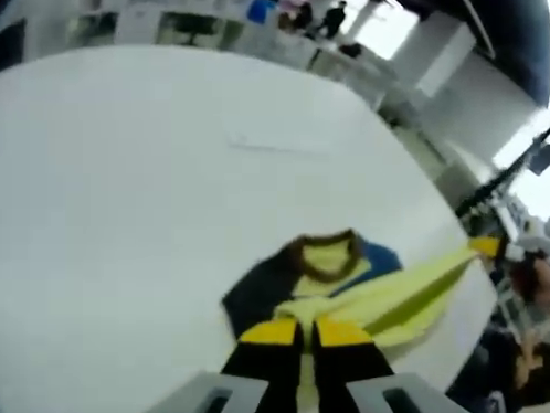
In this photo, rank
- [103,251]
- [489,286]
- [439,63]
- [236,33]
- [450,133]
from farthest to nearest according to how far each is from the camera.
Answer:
[450,133] → [439,63] → [236,33] → [489,286] → [103,251]

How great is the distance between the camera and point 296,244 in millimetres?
297

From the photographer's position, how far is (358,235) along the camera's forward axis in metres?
0.377

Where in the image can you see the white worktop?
(140, 215)

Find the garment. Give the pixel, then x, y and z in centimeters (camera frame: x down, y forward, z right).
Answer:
(323, 282), at (10.4, 30.5, 6.5)

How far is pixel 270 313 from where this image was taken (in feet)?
0.803

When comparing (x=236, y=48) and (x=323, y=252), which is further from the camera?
(x=236, y=48)

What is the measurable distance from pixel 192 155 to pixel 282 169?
166 mm

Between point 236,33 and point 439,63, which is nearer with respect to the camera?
point 236,33

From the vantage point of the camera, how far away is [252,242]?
1.040 ft

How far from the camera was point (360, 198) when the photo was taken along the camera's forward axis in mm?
479

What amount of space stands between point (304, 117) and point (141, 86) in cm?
44.1

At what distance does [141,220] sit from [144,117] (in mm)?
239

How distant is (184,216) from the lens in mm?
301

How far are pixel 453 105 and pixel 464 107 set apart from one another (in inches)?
10.39

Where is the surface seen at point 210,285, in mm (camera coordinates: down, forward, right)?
(91, 258, -78)

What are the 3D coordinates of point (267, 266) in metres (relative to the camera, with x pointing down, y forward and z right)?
(0.071, 0.274, -0.009)

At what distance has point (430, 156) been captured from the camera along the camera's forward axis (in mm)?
3753

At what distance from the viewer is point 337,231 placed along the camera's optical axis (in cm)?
39.0
